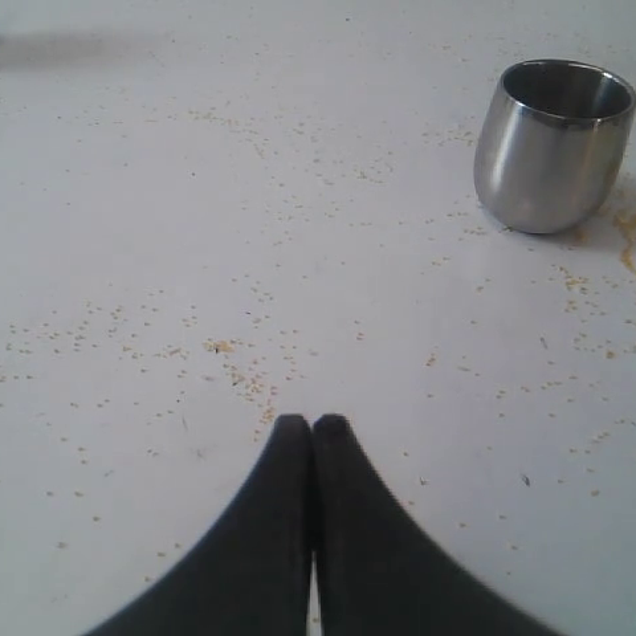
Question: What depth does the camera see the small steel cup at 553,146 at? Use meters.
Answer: 0.325

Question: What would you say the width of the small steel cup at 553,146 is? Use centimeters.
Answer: 7.2

